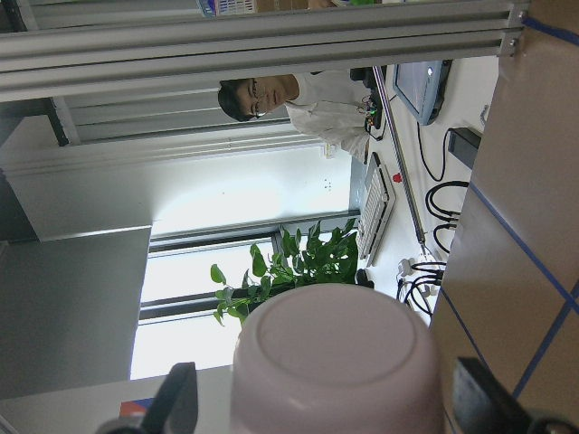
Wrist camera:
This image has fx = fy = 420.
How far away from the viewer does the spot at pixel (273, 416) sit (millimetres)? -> About 105mm.
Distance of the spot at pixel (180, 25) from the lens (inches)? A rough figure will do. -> 17in or so.
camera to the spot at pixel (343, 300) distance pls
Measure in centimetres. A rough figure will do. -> That's 15cm.
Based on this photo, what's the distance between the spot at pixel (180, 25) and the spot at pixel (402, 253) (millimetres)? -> The distance is about 940mm.
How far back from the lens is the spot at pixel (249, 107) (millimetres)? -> It's about 1536mm away.
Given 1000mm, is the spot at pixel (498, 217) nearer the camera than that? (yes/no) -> Yes
